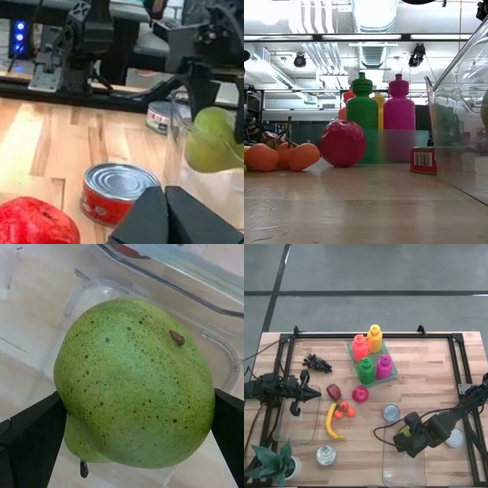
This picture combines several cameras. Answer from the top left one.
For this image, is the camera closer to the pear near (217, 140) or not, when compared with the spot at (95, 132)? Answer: Yes
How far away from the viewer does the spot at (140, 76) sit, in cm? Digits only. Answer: 114.3
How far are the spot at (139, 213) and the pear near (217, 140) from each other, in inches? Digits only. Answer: 14.4
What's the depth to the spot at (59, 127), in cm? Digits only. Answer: 64.0
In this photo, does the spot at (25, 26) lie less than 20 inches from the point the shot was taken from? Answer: No
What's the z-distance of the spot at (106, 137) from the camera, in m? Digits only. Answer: 0.629
